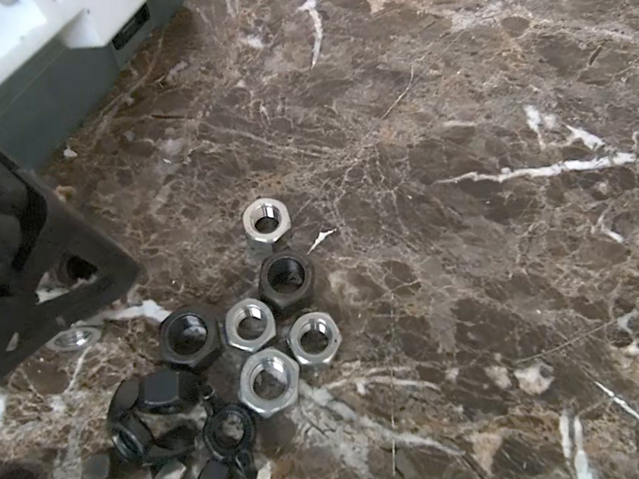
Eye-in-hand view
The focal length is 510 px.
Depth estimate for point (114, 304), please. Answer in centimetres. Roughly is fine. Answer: Estimated at 23 centimetres.
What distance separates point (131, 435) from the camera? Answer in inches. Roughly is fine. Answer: Around 7 inches.
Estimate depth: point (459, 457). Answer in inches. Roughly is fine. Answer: Looks like 8 inches.
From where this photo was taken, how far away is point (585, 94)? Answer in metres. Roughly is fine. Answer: About 0.29 metres.
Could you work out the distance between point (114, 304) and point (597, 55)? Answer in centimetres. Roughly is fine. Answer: I'd say 29 centimetres.
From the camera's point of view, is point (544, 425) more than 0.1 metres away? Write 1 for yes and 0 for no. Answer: 1
